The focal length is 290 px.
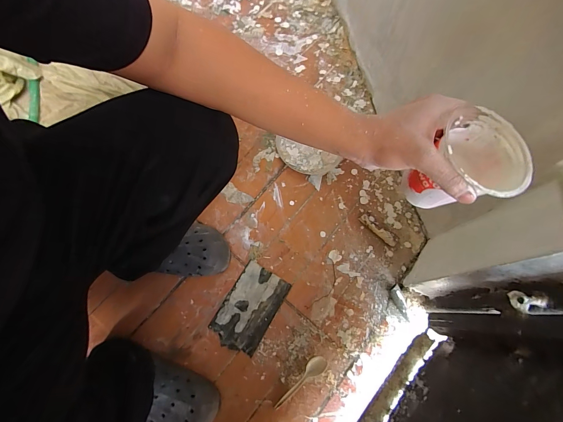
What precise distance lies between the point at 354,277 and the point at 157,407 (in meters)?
0.470

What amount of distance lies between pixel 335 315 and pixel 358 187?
1.035 feet

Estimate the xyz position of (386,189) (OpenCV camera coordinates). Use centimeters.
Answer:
(27.0, -5.5, 73.5)

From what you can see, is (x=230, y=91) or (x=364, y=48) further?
(x=364, y=48)

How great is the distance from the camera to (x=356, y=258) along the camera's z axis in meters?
0.679

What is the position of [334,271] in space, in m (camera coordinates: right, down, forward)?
(0.123, 0.142, 0.669)

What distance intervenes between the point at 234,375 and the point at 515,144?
615mm

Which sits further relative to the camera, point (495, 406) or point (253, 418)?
point (253, 418)

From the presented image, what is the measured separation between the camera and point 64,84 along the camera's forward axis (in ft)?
2.572

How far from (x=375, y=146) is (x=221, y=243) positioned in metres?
0.429

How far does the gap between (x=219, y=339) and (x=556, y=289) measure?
22.46 inches

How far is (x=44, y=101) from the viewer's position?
2.576 ft

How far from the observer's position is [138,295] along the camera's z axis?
0.647m

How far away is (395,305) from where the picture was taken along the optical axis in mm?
644

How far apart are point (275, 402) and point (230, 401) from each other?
0.301ft

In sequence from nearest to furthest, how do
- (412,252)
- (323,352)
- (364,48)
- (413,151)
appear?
(413,151) < (323,352) < (412,252) < (364,48)

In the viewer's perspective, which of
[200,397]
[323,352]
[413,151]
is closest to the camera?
[413,151]

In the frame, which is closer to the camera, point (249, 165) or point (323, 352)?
point (323, 352)

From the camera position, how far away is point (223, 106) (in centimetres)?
31.5

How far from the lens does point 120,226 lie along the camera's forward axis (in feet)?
1.309

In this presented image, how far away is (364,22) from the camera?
0.765 m

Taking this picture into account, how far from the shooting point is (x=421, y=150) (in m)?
0.271

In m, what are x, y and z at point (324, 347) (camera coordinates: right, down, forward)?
(0.094, 0.296, 0.622)
